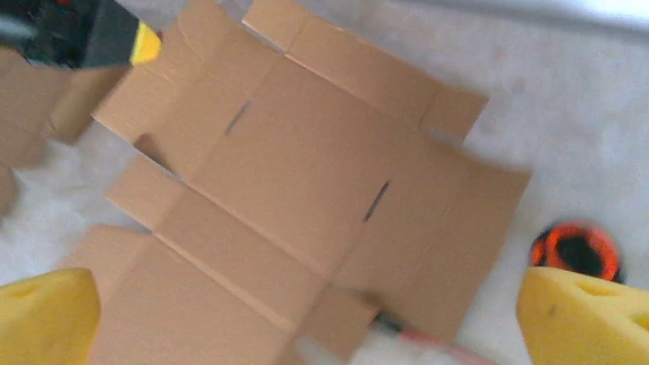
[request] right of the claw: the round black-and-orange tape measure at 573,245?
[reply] yes
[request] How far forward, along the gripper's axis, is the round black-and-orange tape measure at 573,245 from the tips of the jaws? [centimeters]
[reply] Still 17.0 centimeters.
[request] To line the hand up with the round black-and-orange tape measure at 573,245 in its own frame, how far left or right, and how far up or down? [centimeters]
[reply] It's 18.6 centimeters to the right and 13.8 centimeters down.
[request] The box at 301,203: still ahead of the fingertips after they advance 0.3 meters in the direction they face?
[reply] no
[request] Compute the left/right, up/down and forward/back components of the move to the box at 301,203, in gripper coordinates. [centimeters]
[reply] Using the gripper's own axes, the move from the fingertips to the box at 301,203 is 0.3 centimeters to the left, 16.2 centimeters down and 25.4 centimeters forward.
